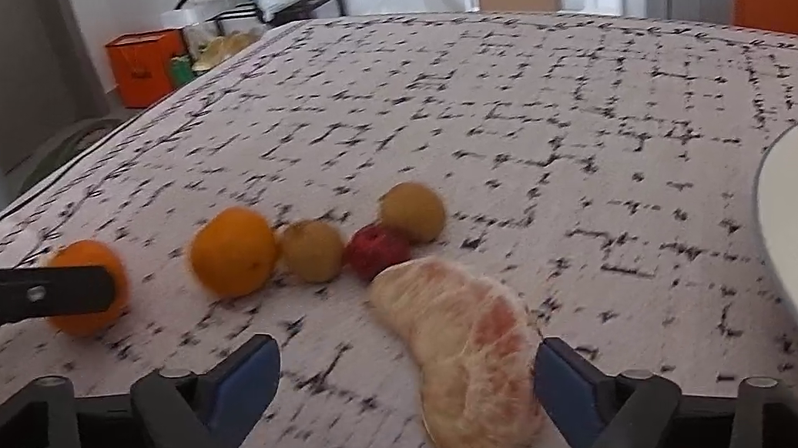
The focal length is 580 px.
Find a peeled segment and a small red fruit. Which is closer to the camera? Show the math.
Peeled segment: pixel (472, 340), depth ≈ 17.3 cm
Small red fruit: pixel (373, 246), depth ≈ 22.4 cm
Depths: 17.3 < 22.4
Answer: peeled segment
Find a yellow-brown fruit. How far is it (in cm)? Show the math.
Position in the image: (412, 208)
Edges: (385, 194), (442, 227)
Apparent size = √((442 - 385)² + (227 - 194)²) = 66 px
Physical size ≈ 2.8 cm
Distance from the camera = focal length × physical size / apparent size = 580 × 2.8 / 66 = 24.6 cm
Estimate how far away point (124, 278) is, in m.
0.22
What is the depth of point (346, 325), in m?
0.21
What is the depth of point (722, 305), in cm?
18.6
